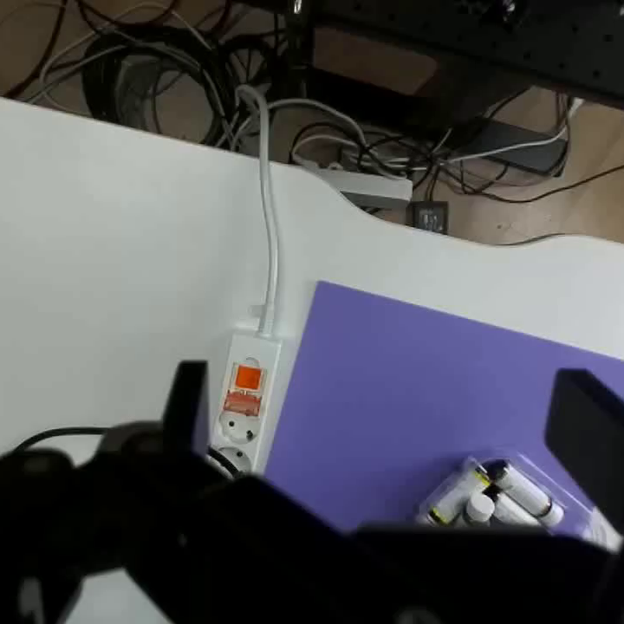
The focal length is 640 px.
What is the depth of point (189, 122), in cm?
143.8
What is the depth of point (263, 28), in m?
1.37
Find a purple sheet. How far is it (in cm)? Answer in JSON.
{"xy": [419, 388], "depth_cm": 62.3}
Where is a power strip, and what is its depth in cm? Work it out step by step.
Position in the image: (238, 430)
Edges: (232, 462), (261, 337)
Span in the image = sqrt((261 - 232)**2 + (462 - 337)**2) = 128 px
Physical span ~ 12.8 cm
Distance = focal length * physical span / span in the image = 640 * 12.8 / 128 = 64.0 cm
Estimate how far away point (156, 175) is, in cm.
59.9
